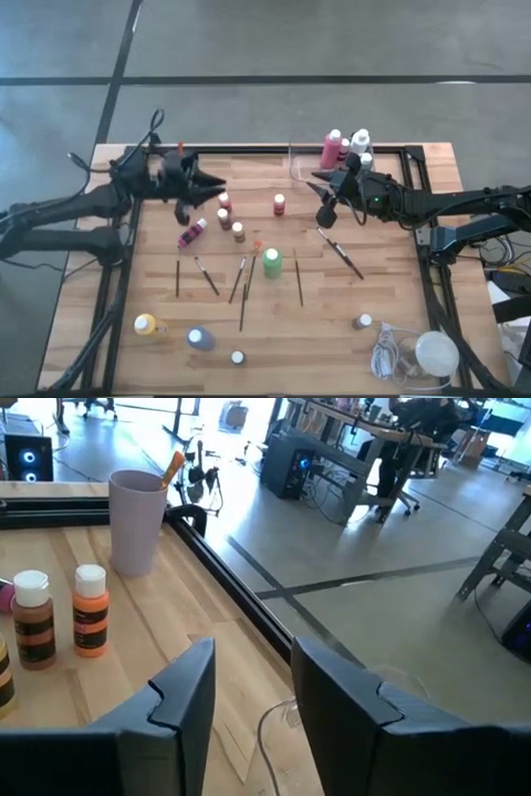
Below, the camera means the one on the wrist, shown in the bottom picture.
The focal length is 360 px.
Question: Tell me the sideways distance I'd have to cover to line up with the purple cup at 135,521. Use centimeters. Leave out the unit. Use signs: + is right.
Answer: -13.0

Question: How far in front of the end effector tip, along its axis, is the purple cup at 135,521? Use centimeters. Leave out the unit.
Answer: 37.2

